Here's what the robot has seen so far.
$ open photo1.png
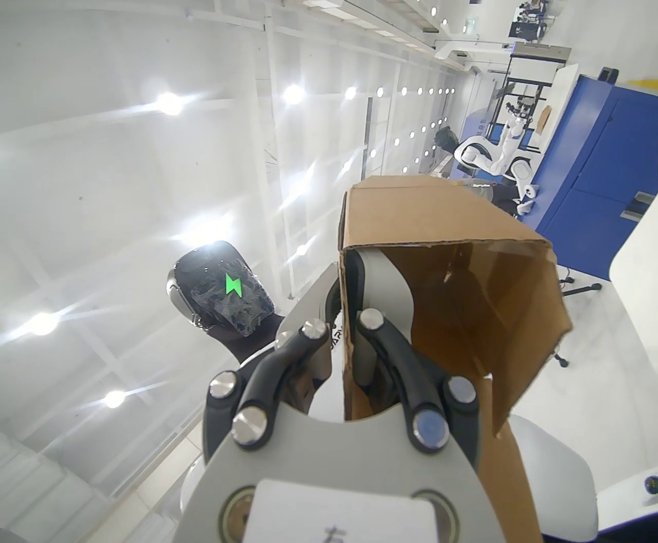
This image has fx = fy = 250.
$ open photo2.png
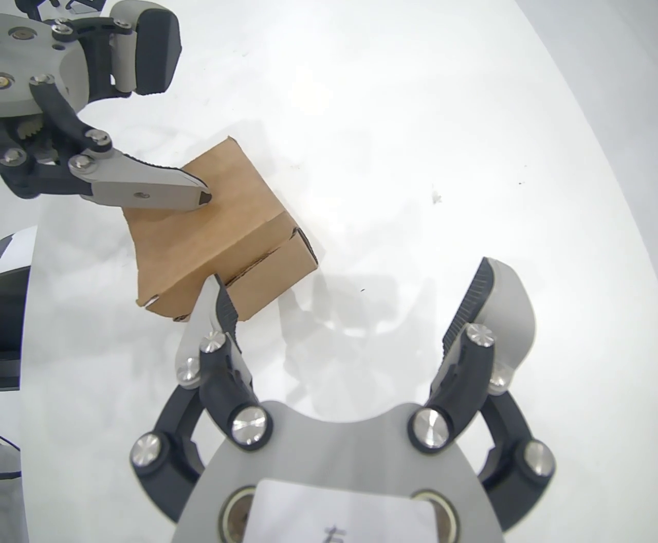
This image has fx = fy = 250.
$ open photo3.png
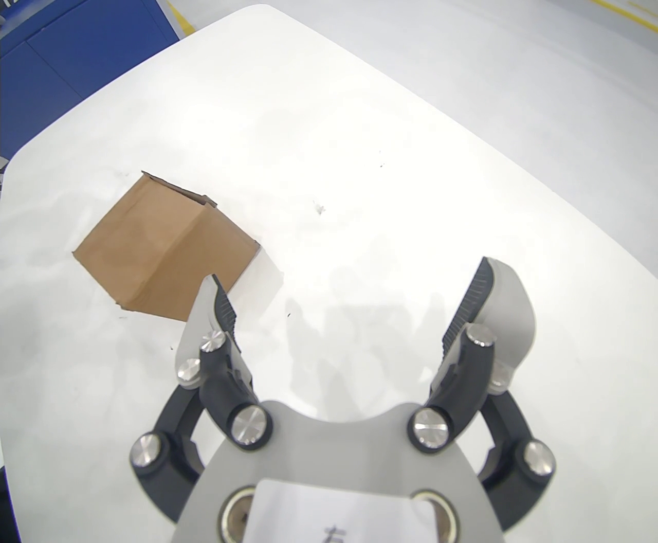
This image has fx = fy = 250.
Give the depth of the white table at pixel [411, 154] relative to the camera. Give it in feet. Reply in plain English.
The white table at pixel [411, 154] sits about 0.8 feet away.
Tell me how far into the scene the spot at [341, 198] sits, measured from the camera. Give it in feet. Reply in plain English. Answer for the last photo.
0.8 feet.
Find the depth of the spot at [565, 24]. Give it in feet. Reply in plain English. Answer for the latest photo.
The camera is 4.6 feet from the spot at [565, 24].
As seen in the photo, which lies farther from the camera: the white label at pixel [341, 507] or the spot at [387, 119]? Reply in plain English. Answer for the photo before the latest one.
The spot at [387, 119], I'd say.
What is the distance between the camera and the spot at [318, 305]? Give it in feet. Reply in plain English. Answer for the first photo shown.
I'd say 0.3 feet.
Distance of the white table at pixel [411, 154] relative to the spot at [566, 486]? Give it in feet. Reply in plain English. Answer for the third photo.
About 1.0 feet, straight-line.
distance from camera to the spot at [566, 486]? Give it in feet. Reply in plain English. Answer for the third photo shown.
0.5 feet or so.
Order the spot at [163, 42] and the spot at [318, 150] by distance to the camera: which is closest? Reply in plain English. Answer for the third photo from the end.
The spot at [163, 42] is in front.
